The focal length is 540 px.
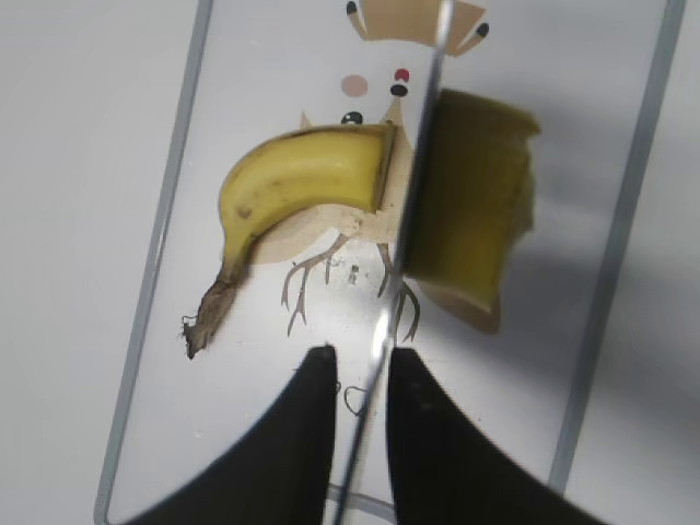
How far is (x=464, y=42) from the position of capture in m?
0.25

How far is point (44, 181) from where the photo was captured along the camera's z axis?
11.59 inches

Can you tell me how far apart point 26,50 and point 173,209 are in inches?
4.81

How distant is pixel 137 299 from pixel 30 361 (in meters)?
0.08

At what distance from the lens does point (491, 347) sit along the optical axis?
250mm

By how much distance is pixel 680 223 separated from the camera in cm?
23.9

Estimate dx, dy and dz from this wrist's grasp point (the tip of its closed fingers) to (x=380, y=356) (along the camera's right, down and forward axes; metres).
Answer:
(0.011, 0.021, 0.140)

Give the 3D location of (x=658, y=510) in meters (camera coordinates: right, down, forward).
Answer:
(0.138, 0.120, 0.245)

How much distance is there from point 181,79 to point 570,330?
0.23 m

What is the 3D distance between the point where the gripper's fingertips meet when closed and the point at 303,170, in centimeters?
13.1

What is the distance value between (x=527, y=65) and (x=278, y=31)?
4.68 inches

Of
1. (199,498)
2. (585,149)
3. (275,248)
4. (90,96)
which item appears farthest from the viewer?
(90,96)

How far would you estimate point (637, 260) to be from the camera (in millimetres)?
243

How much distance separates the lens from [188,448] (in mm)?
280

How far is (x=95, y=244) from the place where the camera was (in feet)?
0.95

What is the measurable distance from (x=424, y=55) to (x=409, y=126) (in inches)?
1.31

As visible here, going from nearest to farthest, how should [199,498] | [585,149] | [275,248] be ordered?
[199,498]
[585,149]
[275,248]

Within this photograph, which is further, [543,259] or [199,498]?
[543,259]

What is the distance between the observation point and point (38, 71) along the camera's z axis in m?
0.29

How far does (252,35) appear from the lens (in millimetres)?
265

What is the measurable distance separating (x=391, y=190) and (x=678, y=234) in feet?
0.42

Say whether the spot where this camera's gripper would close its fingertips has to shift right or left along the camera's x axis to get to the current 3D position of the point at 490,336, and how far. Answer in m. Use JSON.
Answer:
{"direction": "right", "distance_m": 0.062}

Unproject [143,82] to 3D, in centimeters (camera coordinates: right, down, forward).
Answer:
(-10.9, -8.5, 28.1)

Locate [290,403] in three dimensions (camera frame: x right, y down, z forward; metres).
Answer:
(-0.011, 0.027, 0.092)

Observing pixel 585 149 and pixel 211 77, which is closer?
pixel 585 149

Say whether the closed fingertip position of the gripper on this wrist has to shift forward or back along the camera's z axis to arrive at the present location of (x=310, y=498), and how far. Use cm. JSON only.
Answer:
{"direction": "back", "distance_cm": 4.8}

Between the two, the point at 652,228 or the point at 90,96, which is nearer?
the point at 652,228
